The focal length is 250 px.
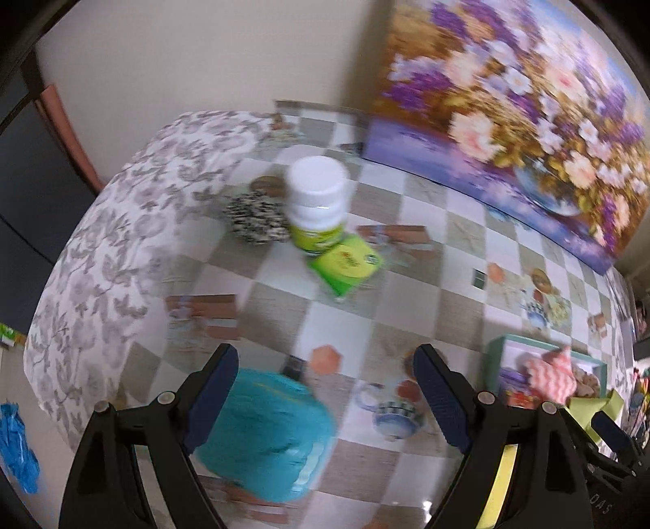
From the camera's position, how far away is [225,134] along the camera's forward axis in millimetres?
385

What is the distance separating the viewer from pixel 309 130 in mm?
375

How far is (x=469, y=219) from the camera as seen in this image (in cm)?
30.9

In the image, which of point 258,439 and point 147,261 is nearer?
point 258,439

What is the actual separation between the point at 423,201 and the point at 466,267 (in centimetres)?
11.0

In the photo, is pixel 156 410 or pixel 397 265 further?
pixel 397 265

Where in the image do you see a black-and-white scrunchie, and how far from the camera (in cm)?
[256, 220], 26.1 cm

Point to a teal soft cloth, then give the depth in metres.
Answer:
[268,435], 0.125 metres

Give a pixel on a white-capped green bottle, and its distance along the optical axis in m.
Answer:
[317, 203], 0.197 m

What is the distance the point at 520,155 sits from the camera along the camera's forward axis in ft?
0.80

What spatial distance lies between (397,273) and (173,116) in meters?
0.68

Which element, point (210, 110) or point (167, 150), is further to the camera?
point (210, 110)

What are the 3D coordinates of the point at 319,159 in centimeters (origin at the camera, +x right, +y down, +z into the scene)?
(-0.3, -10.6, 20.2)

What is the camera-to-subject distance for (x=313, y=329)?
0.24 m

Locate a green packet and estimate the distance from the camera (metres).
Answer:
(345, 264), 0.247 metres

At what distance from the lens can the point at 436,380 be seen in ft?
0.29

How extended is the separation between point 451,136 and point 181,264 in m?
0.40

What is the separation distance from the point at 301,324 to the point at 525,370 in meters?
0.27

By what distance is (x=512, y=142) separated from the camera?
0.24m

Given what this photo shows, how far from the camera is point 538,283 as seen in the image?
26.9cm

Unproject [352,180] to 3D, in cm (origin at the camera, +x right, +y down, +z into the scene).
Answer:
(4.0, -14.0, 33.1)
